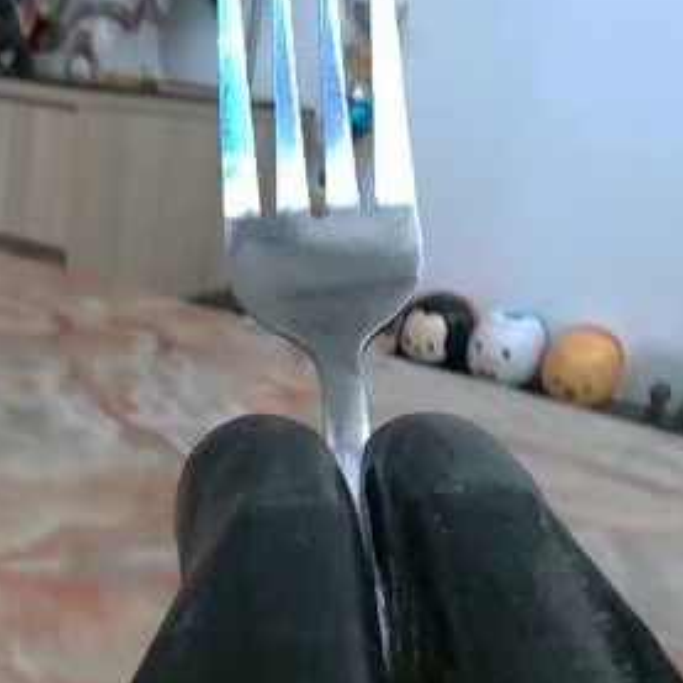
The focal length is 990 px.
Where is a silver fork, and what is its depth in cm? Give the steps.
Location: (324, 282)
Edge pixels: (224, 220), (416, 204)
Span in the image = sqrt((416 - 224)^2 + (220 - 204)^2) = 193 px
Physical span: about 2.3 cm
Distance from the camera = focal length * physical span / span in the image = 990 * 2.3 / 193 = 11.8 cm
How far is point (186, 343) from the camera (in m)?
0.81
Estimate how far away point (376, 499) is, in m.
0.09
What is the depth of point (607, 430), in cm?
76.4
